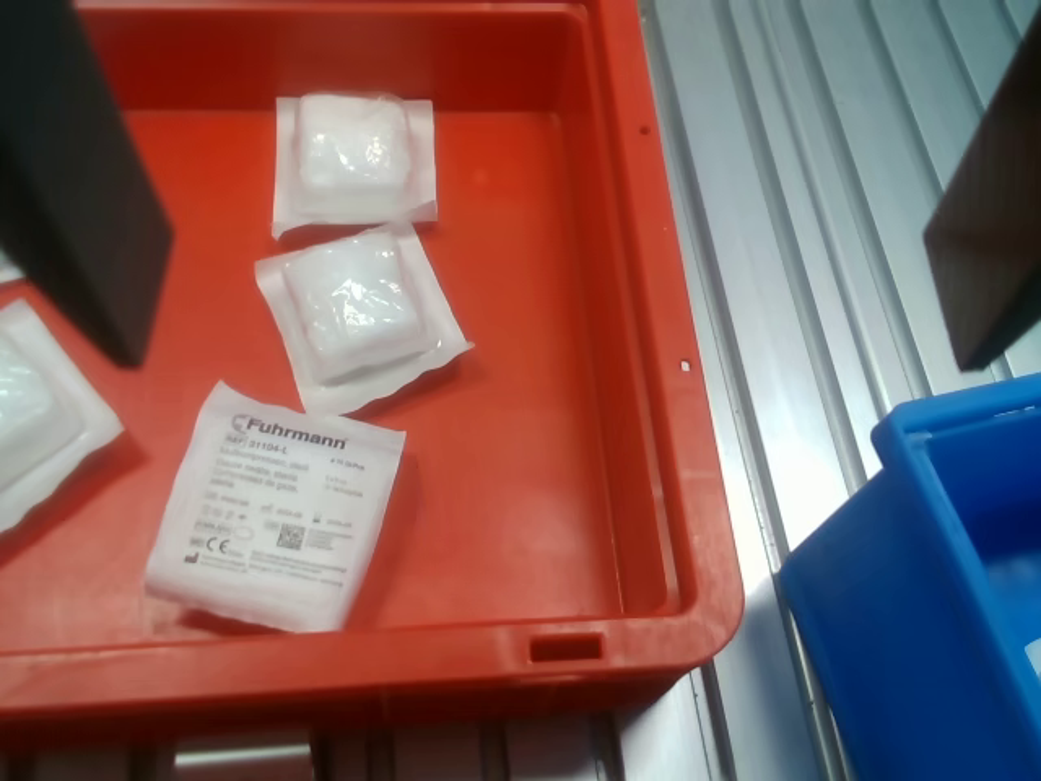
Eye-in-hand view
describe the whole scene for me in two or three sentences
a gripper's two dark fingers frame a view down into a red bin with a handful of white packets lying in it. one packet shows its printed side with the name fuhrmann, while others show a clear, shiny side. to the right there's a ridged silvery surface and the corner of a blue bin.
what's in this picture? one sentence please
a red plastic bin holding several small white packets sits on a ridged metallic surface, with part of a blue bin beside it and dark gripper fingers at the edges.
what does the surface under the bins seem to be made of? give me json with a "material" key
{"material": "metal"}
Checking: how far is the printed packet seen at (280, 501) from my camera right now in inches?
13.8
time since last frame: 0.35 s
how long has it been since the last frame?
0.35 seconds
For my lab report, what is the width of the printed packet seen at (280, 501) in inches?
2.8
